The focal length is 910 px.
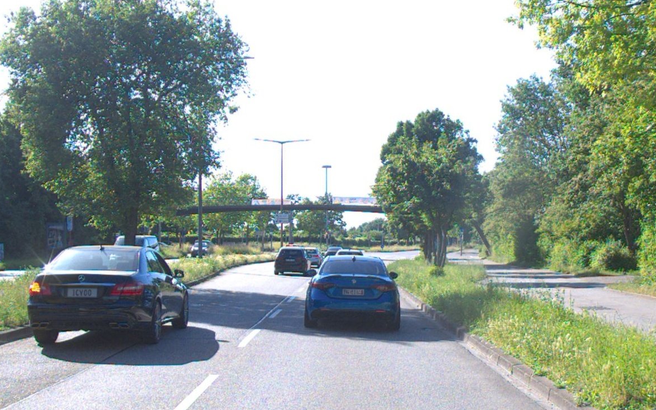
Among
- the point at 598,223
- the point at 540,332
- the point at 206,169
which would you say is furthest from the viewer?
the point at 598,223

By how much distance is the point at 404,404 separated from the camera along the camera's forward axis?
9071mm

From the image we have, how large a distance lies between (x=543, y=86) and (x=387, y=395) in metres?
60.6

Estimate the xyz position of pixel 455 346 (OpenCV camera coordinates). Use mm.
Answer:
(2092, 2212, 14717)

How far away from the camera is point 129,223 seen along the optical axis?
1212 inches

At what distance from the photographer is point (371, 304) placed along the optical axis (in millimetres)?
16589

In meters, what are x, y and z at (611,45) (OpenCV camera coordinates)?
(6.15, -3.31, 19.62)

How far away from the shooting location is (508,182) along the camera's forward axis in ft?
229

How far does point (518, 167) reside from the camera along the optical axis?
66.4 metres

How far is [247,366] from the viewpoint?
39.1 ft

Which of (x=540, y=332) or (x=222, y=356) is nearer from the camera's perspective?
(x=540, y=332)

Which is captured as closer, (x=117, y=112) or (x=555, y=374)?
(x=555, y=374)

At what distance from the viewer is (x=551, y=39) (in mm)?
21370

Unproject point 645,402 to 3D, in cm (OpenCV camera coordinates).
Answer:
(294, 174, 823)

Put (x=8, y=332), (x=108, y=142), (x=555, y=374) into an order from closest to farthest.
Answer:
(x=555, y=374)
(x=8, y=332)
(x=108, y=142)

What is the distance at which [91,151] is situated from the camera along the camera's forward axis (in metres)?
28.5

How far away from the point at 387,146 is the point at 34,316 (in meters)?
65.1

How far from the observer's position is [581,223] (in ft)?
174

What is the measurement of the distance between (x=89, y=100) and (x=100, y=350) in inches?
639

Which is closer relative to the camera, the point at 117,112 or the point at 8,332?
the point at 8,332

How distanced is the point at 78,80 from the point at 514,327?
18309 millimetres

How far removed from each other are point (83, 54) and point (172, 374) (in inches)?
745

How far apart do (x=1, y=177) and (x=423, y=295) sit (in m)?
51.8
